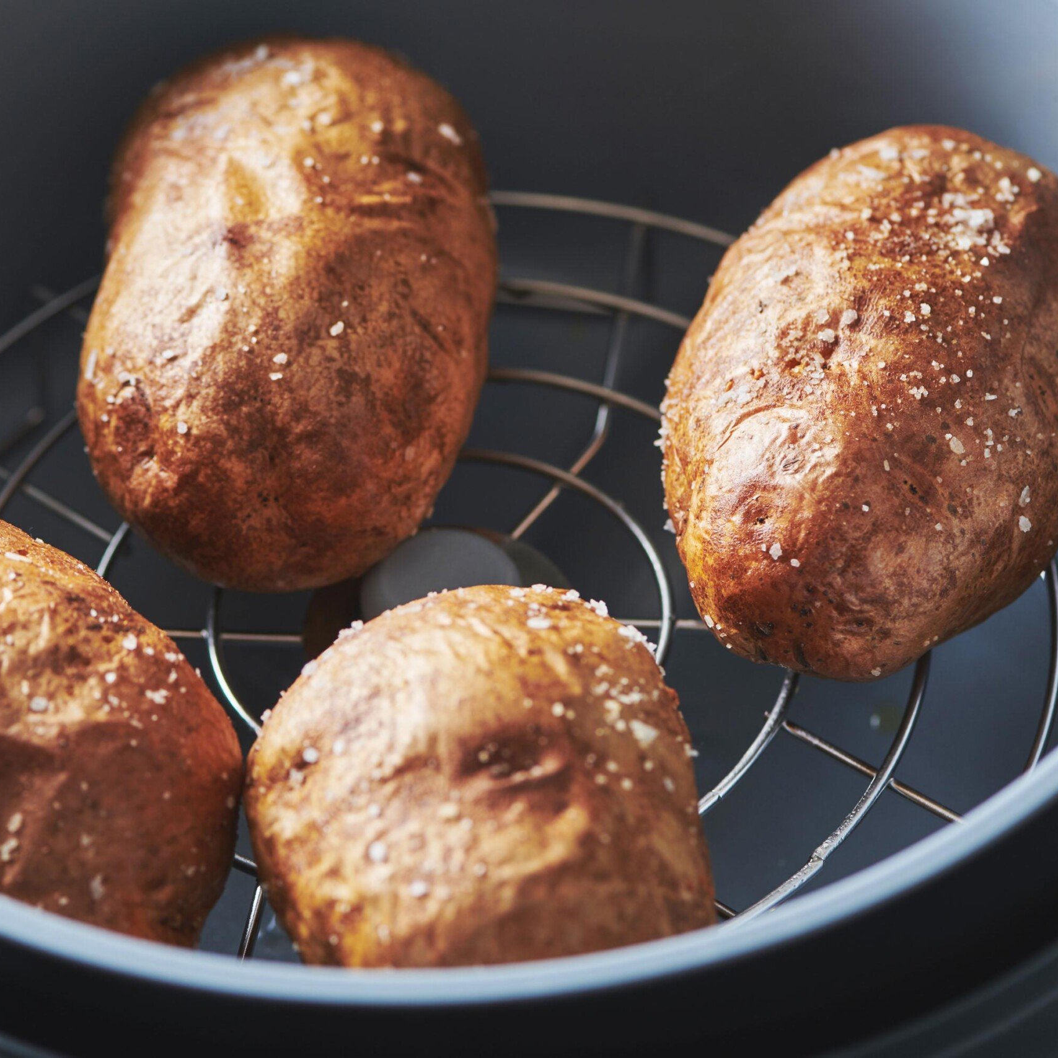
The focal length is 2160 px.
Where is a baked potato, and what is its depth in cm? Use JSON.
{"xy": [886, 401], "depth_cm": 31.9}
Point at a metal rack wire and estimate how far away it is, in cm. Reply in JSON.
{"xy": [554, 487], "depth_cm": 38.6}
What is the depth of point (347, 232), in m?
0.34
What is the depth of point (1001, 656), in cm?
37.5
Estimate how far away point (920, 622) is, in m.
0.32
